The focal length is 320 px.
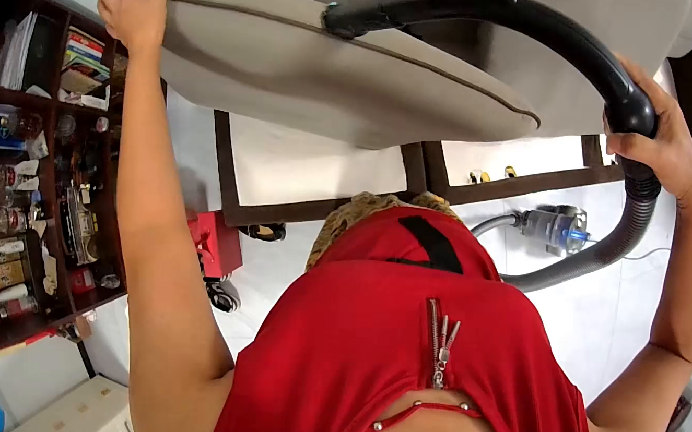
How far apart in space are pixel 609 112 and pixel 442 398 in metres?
0.266

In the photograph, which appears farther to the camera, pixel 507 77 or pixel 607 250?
pixel 507 77

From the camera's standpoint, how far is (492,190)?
46.05 inches

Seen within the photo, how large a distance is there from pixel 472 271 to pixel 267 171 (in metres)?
0.977

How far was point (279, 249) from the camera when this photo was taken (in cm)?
148.0

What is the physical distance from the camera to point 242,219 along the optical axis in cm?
128.3

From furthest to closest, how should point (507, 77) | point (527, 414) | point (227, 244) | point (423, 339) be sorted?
point (227, 244), point (507, 77), point (423, 339), point (527, 414)

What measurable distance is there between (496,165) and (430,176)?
0.272 meters

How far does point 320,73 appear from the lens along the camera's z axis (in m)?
0.459

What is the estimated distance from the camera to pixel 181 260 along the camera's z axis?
292mm

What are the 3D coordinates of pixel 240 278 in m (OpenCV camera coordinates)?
(-0.524, 0.316, 1.527)

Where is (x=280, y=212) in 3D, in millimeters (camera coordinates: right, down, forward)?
(-258, -11, 1250)

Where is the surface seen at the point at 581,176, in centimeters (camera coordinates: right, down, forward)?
(99.1, -14.5, 107.7)

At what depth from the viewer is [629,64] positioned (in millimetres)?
163

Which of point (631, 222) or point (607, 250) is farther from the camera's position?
point (607, 250)

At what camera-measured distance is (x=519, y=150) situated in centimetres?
114.0

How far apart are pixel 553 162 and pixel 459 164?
410 millimetres

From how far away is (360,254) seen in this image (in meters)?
0.388

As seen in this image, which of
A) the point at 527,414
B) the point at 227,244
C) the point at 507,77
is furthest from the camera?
the point at 227,244

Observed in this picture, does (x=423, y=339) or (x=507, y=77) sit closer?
(x=423, y=339)

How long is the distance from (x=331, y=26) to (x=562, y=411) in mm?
484

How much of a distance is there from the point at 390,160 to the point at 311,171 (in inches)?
11.48

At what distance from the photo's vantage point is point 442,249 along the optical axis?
1.214ft
